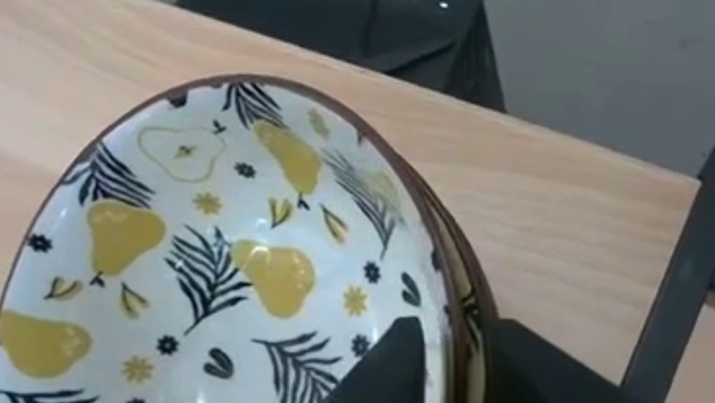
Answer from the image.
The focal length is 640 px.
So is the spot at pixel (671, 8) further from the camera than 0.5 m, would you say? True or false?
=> True
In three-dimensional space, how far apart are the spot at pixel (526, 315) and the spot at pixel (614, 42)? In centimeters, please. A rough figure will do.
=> About 124 cm
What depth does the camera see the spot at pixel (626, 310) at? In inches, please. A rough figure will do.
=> About 8 in
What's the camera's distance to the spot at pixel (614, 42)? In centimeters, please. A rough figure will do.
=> About 129 cm
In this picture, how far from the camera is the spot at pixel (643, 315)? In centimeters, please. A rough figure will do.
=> About 20 cm
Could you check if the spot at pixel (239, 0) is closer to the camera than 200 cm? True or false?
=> True
